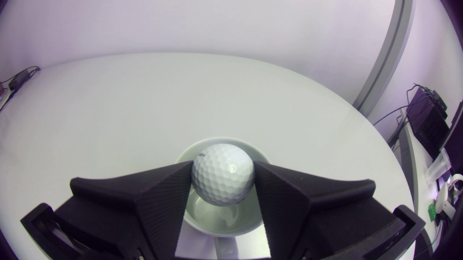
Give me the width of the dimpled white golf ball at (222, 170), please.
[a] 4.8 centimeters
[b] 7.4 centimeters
[a] 4.8 centimeters
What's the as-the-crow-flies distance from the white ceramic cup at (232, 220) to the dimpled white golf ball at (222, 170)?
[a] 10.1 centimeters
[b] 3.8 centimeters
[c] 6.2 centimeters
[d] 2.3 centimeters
[a] 10.1 centimeters
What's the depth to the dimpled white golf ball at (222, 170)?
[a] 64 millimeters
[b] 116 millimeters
[b] 116 millimeters
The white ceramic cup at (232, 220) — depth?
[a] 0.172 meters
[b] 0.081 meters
[a] 0.172 meters
